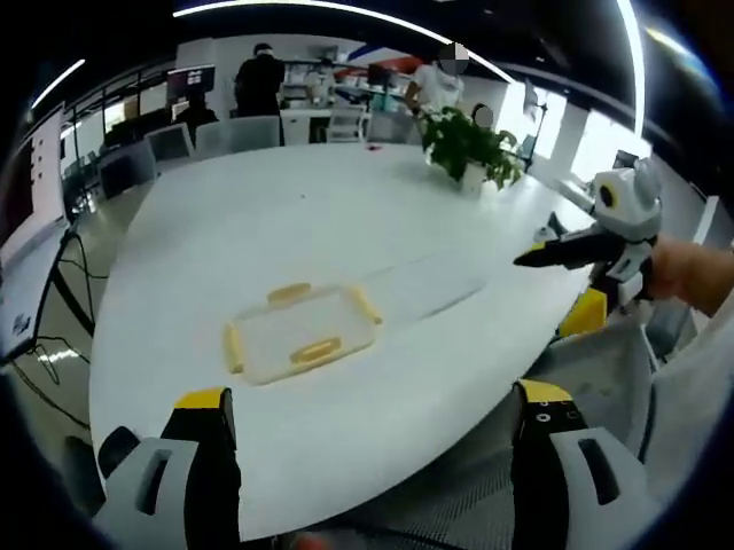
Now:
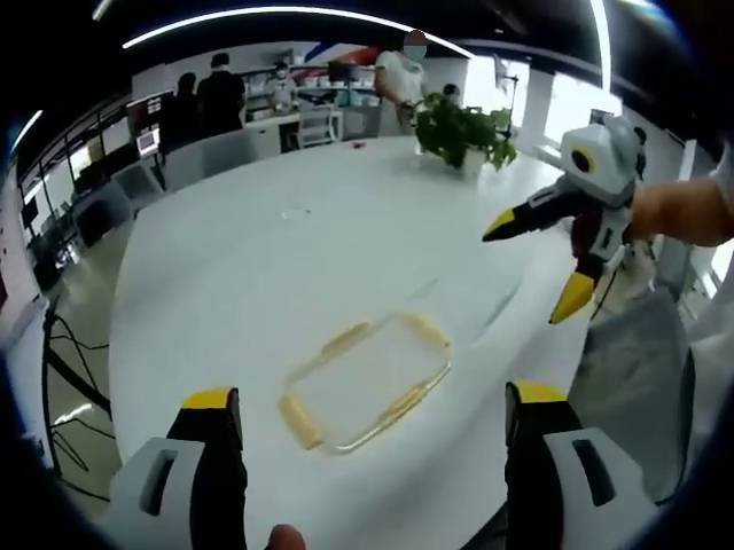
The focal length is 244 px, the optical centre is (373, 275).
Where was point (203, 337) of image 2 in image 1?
[187, 276]
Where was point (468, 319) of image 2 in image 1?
[410, 306]
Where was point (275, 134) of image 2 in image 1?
[306, 125]
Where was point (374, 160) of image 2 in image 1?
[386, 163]
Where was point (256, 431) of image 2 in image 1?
[200, 350]
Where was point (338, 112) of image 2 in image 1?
[369, 115]
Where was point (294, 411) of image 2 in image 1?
[233, 342]
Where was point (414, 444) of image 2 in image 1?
[318, 395]
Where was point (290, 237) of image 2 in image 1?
[281, 214]
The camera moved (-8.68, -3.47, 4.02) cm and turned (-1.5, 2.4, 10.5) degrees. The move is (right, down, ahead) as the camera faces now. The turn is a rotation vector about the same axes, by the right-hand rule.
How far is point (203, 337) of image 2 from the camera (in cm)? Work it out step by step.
In image 1: (187, 276)
Lens distortion: too large to triangulate
Estimated depth ≈ 27.3 cm
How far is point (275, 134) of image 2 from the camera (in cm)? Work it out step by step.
In image 1: (306, 125)
Lens distortion: too large to triangulate
Estimated depth ≈ 227.5 cm
